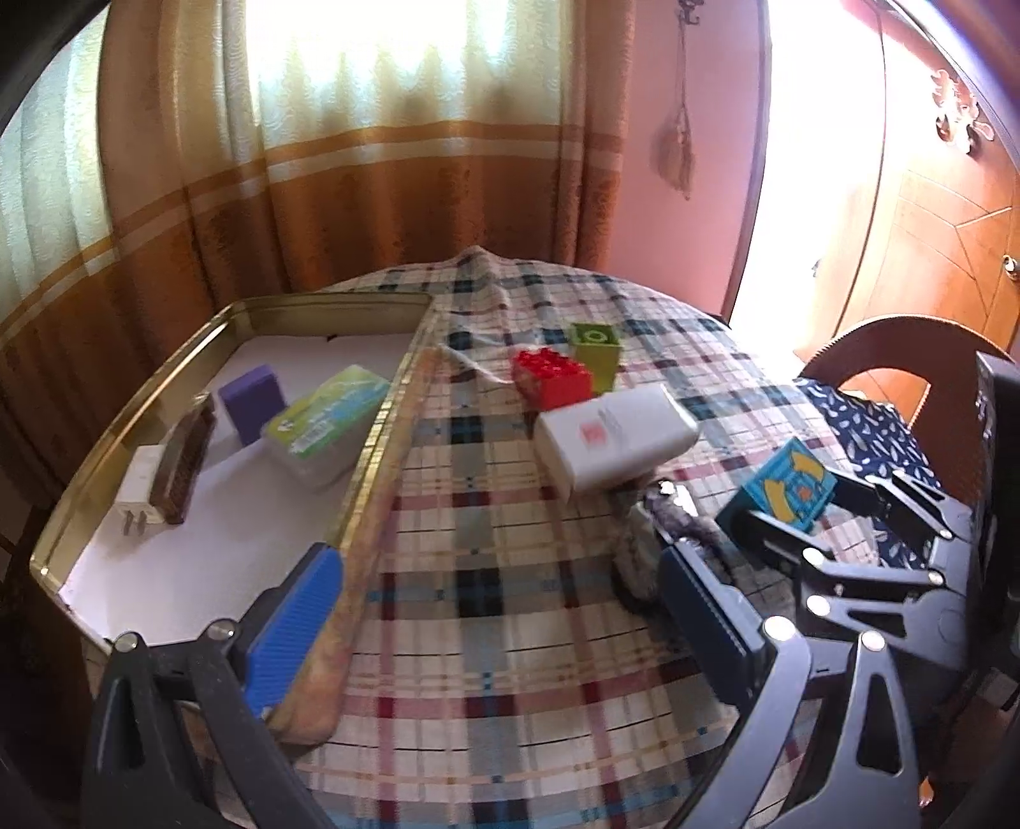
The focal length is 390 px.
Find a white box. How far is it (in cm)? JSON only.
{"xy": [612, 440], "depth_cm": 17.3}
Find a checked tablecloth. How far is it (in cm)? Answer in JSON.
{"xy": [510, 574], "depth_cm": 17.3}
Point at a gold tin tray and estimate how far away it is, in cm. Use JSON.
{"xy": [383, 434], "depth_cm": 17.2}
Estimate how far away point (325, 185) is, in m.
0.521
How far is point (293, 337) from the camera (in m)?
0.302
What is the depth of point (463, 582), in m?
0.170
